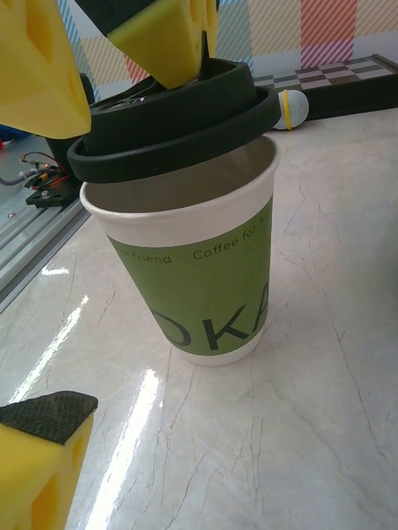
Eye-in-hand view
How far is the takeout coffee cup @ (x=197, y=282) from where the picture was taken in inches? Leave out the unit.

5.2

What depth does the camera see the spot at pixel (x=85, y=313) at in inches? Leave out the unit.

9.6

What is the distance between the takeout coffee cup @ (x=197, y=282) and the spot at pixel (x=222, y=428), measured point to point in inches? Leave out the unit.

3.1

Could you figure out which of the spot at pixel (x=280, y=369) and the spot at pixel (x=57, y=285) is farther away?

spot at pixel (x=57, y=285)

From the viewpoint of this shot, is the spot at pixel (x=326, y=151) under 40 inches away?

Yes

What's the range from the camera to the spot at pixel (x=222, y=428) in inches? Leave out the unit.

6.2

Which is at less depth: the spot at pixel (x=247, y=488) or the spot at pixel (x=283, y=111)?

spot at pixel (x=247, y=488)

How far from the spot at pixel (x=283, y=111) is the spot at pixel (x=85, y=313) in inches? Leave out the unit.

14.7

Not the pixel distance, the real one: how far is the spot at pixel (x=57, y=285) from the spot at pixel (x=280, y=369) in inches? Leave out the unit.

7.8

